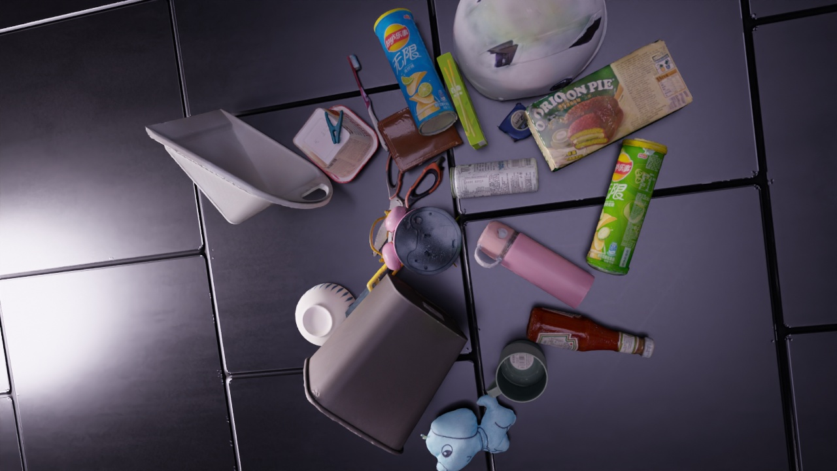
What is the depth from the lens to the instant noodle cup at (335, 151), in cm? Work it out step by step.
Edges: (309, 117), (364, 165)
True span across the view ≈ 12.9 cm
Apparent span = √((364 − 309)² + (165 − 117)²) = 73 px
Focal length ≈ 600 px
Distance from the camera = focal length × true span / apparent span = 600 × 12.9 / 73 = 106.0 cm
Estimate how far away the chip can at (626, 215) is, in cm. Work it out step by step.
Edges: (645, 139), (603, 272)
True span across the view ≈ 22.8 cm
Apparent span = √((645 − 603)² + (272 − 139)²) = 139 px
Distance from the camera = focal length × true span / apparent span = 600 × 22.8 / 139 = 98.4 cm
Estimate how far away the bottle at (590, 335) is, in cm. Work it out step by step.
Edges: (527, 322), (654, 348)
True span across the view ≈ 21.8 cm
Apparent span = √((654 − 527)² + (348 − 322)²) = 130 px
Distance from the camera = focal length × true span / apparent span = 600 × 21.8 / 130 = 100.6 cm
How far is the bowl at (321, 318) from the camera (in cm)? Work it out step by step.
Edges: (342, 285), (300, 334)
True span across the view ≈ 11.7 cm
Apparent span = √((342 − 300)² + (334 − 285)²) = 65 px
Distance from the camera = focal length × true span / apparent span = 600 × 11.7 / 65 = 108.0 cm
